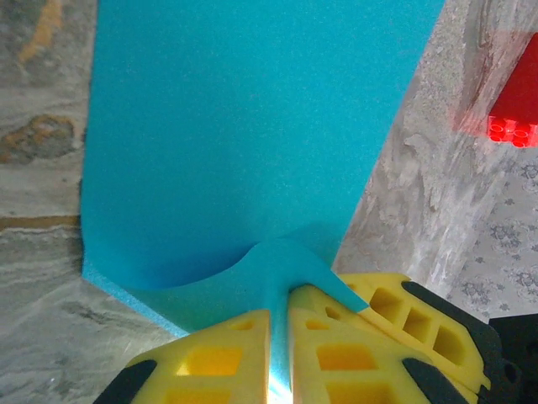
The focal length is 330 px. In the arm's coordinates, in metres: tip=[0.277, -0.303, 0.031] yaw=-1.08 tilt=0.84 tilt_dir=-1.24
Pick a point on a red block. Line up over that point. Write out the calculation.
Red block: at (513, 110)
Spot straight below the gripper: (253, 307)
Error right in the picture ≈ 0.252 m
Error up in the picture ≈ 0.005 m
Picture right, in the arm's axes = (cos(yaw), sin(yaw)) = (cos(-1.08), sin(-1.08)) = (0.471, -0.882)
Picture up, in the arm's axes = (-sin(yaw), cos(yaw)) = (0.882, 0.471)
Move = error right × picture right + error up × picture up = 0.252 × (0.471, -0.882) + 0.005 × (0.882, 0.471) = (0.123, -0.220) m
Goal = tip + move = (0.277, -0.303) + (0.123, -0.220) = (0.400, -0.523) m
Length of the move = √(0.123² + (-0.220)²) = 0.252 m
Lined up before moving (within 0.02 m)? 0.252 ≥ 0.02, so no
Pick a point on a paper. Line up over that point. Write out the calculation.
Paper: at (245, 143)
Spot straight below the gripper: (253, 307)
Error right in the picture ≈ 0.004 m
Error up in the picture ≈ 0.050 m
Picture right, in the arm's axes = (cos(yaw), sin(yaw)) = (cos(-1.08), sin(-1.08)) = (0.471, -0.882)
Picture up, in the arm's axes = (-sin(yaw), cos(yaw)) = (0.882, 0.471)
Move = error right × picture right + error up × picture up = 0.004 × (0.471, -0.882) + 0.050 × (0.882, 0.471) = (0.046, 0.020) m
Goal = tip + move = (0.277, -0.303) + (0.046, 0.020) = (0.323, -0.283) m
Length of the move = √(0.046² + 0.020²) = 0.050 m
Lined up before moving (within 0.02 m)? 0.050 ≥ 0.02, so no
